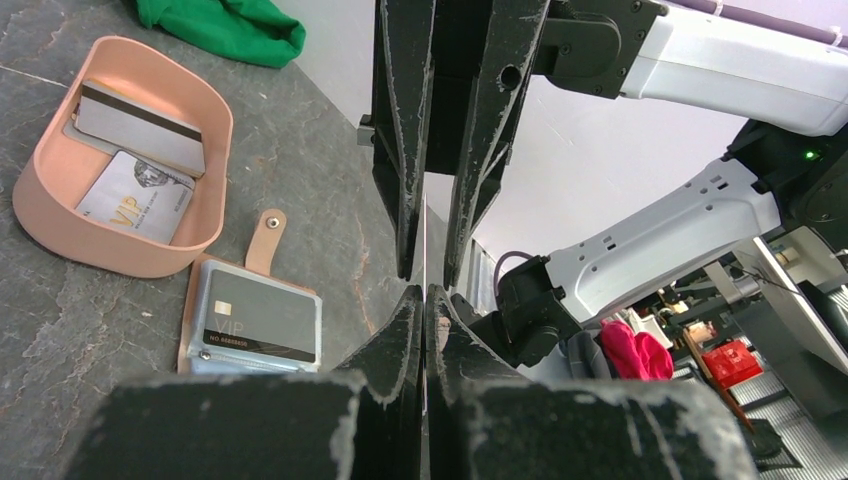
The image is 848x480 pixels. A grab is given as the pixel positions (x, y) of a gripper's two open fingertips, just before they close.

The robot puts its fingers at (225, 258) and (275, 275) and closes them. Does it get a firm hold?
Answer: No

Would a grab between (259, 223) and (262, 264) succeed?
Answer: No

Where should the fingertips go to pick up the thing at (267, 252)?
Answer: [[237, 234], [283, 251]]

